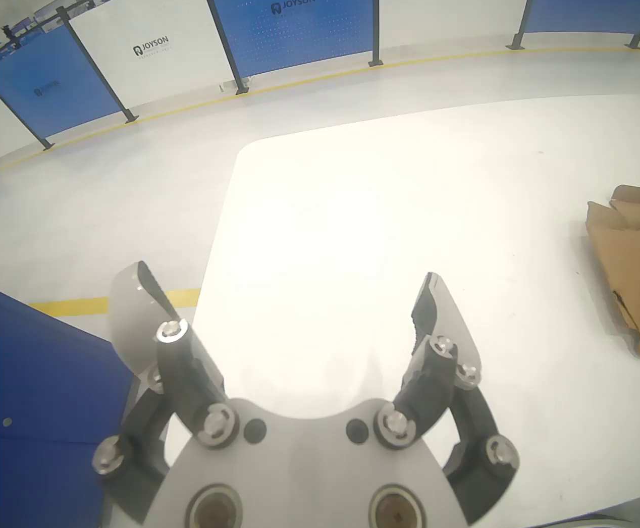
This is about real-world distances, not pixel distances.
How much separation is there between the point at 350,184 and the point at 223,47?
3.094m

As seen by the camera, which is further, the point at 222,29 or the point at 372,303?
the point at 222,29

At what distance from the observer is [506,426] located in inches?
7.42

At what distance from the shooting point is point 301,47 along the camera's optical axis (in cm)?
243.7

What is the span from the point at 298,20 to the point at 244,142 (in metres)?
1.437

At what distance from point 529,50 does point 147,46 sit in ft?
13.090

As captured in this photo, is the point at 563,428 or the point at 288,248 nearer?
the point at 563,428

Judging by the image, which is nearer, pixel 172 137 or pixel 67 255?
pixel 67 255

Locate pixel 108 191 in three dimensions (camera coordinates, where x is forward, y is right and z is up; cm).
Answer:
(196.5, -186.2, 64.2)

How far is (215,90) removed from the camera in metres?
2.744

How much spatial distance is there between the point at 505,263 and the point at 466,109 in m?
0.372

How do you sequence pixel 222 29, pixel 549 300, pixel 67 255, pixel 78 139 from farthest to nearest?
pixel 78 139, pixel 222 29, pixel 67 255, pixel 549 300

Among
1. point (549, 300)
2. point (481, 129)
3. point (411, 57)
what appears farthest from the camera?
point (411, 57)

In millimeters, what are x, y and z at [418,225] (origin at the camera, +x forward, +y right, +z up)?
(323, 130, 51)

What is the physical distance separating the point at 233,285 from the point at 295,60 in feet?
10.410

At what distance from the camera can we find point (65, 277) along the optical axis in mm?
1440

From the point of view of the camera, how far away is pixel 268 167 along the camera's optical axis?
453 millimetres

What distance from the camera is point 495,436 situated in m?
0.068

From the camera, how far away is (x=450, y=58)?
236.9 centimetres

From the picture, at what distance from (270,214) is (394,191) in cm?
19.3

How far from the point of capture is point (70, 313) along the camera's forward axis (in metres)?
1.260

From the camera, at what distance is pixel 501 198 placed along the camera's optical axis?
0.330 metres

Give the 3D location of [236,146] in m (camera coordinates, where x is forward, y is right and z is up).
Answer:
(2.021, -0.712, 1.012)
